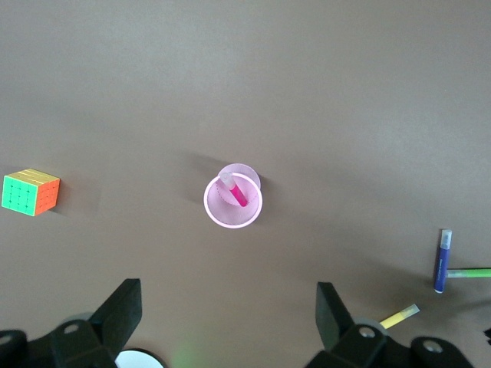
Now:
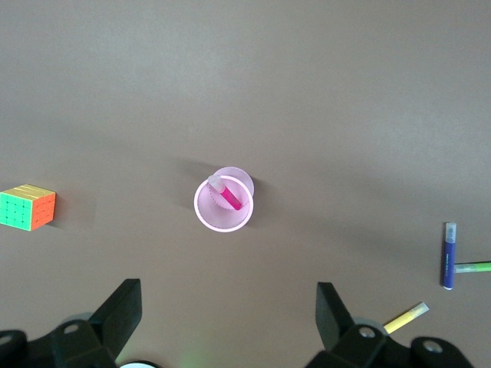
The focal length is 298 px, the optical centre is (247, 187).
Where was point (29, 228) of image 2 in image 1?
[33, 214]
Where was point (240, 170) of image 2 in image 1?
[248, 167]
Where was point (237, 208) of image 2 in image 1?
[243, 205]
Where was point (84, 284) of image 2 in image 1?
[84, 272]
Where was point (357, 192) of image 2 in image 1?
[361, 196]
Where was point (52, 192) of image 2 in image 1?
[56, 178]
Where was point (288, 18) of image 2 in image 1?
[306, 20]
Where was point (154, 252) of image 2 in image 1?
[157, 243]
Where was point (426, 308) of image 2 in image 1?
[417, 309]
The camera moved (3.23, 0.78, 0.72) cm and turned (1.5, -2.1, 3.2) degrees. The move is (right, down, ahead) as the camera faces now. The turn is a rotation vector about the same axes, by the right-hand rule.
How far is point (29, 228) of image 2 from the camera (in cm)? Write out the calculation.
Same point in image 1: (33, 214)
Lens distortion: small
Without the rotation = (33, 214) rotated by (-1.5, 2.1, -3.2) degrees = (50, 232)
Shift in x = 50 - 29 = 21 px
Pixels from centre = 50 - 247 = -197 px
Depth = (focal length · move right - pixels from centre · move ahead) / shift = (298 · 3.23 - (-197) · 0.72) / 21 = (962.54 - (-141.84)) / 21 = 1104.38 / 21 = 52.6 cm
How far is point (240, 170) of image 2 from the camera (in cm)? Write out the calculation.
Same point in image 1: (248, 167)
Lens distortion: small
Without the rotation = (248, 167) rotated by (-1.5, 2.1, -3.2) degrees = (258, 174)
Shift in x = 258 - 240 = 18 px
Pixels from centre = 258 - 247 = 11 px
Depth = (focal length · move right - pixels from centre · move ahead) / shift = (298 · 3.23 - 11 · 0.72) / 18 = (962.54 - 7.92) / 18 = 954.62 / 18 = 53.0 cm
